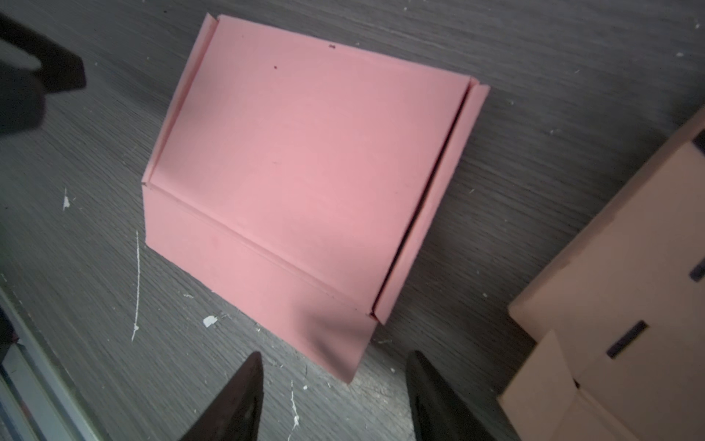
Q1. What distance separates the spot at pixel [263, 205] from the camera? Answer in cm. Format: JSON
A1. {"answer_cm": 12.1}

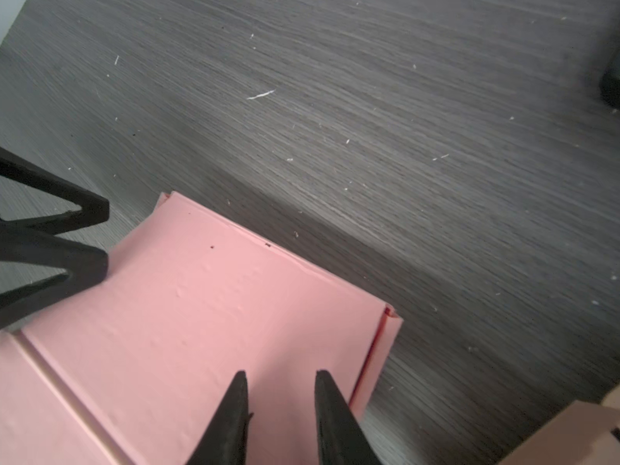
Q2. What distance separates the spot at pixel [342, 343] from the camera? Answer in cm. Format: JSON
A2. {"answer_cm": 11.0}

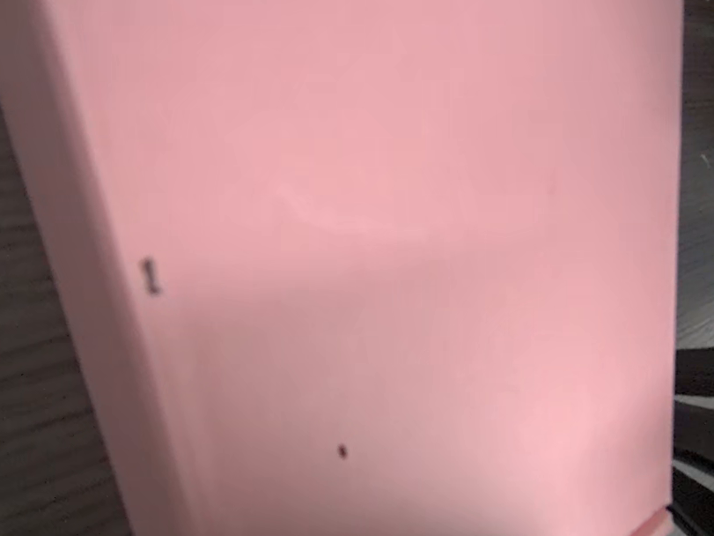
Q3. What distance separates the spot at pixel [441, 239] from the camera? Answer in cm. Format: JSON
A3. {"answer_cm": 8.2}

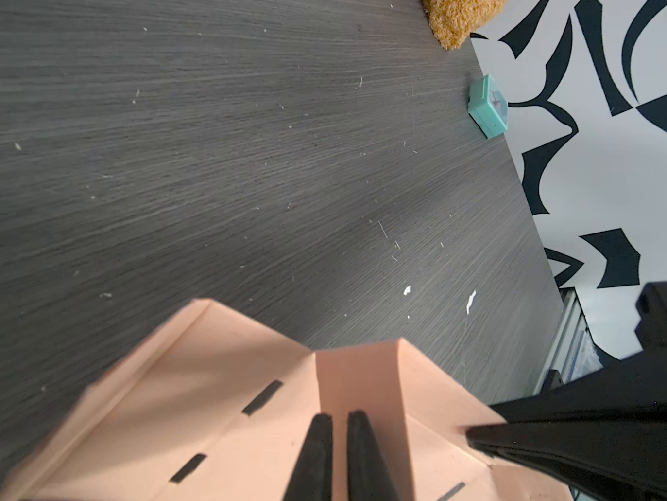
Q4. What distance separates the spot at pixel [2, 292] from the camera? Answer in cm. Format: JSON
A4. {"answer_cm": 13.3}

